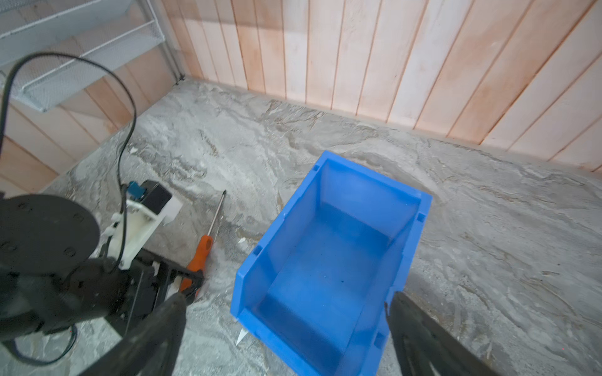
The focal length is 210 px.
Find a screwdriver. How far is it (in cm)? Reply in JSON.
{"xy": [197, 264], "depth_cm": 32.8}
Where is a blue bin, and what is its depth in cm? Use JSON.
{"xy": [327, 265], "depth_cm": 33.0}
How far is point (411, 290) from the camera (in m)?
0.30
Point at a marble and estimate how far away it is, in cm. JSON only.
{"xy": [504, 278], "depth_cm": 30.2}
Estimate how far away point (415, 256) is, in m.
0.33
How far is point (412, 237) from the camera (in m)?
0.24
